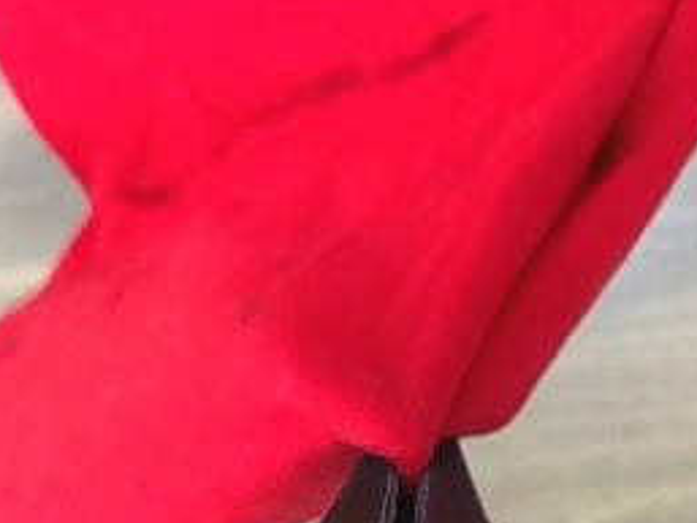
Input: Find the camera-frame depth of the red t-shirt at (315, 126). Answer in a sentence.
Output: The z-distance from the camera to the red t-shirt at (315, 126) is 34.0 centimeters.
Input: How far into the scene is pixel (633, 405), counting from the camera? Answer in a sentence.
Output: The z-distance from the camera to pixel (633, 405) is 35.3 centimeters.
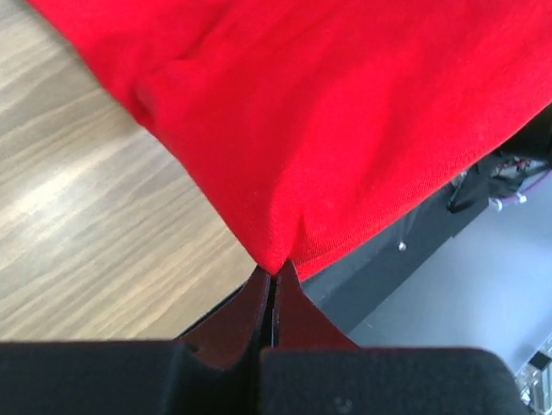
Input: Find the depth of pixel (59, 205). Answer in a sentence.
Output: The z-distance from the camera to pixel (59, 205) is 24.5 centimeters.
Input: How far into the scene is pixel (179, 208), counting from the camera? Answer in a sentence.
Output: The z-distance from the camera to pixel (179, 208) is 28.4 centimeters.
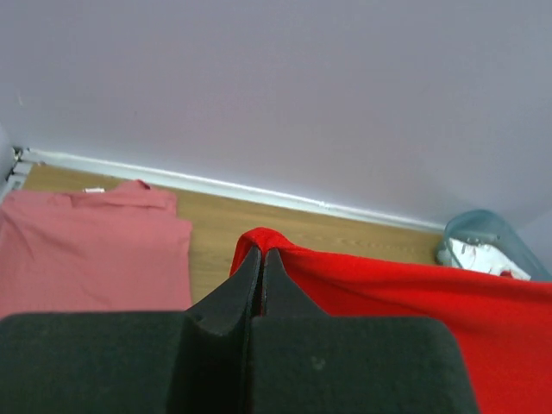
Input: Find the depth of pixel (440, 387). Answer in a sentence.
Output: The z-distance from the camera to pixel (440, 387) is 2.9 centimeters.
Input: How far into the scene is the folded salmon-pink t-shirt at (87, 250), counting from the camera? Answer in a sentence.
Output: The z-distance from the camera to the folded salmon-pink t-shirt at (87, 250) is 47.1 centimeters.
